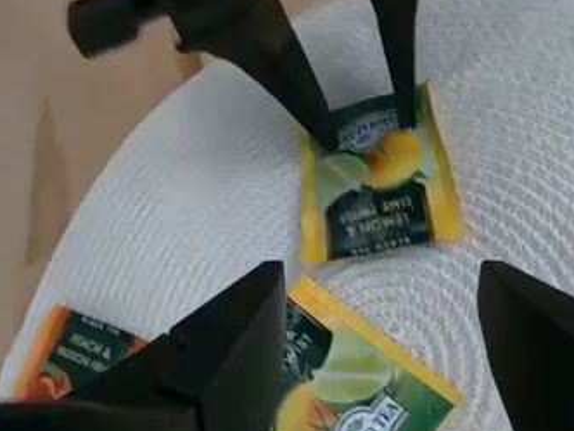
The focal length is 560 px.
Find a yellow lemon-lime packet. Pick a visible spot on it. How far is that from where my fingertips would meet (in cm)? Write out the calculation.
Where the fingertips would meet: at (393, 282), depth ≈ 10.9 cm
Yellow lemon-lime packet: at (381, 199), depth ≈ 22.9 cm
Ahead = object depth - fingertip depth = 22.9 - 10.9 = 12.0 cm
Right of the fingertips ≈ 0.7 cm
Down from the fingertips ≈ -1.3 cm
Distance = √(ahead² + right² + down²) = √(12.0² + 0.7² + (-1.3)²) = 12.1 cm
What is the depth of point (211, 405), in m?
0.061
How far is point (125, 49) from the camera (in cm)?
33.6
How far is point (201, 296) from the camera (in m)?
0.241
